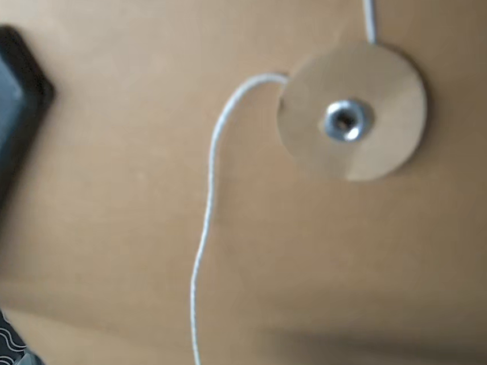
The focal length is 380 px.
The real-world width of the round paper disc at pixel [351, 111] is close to 24 millimetres.
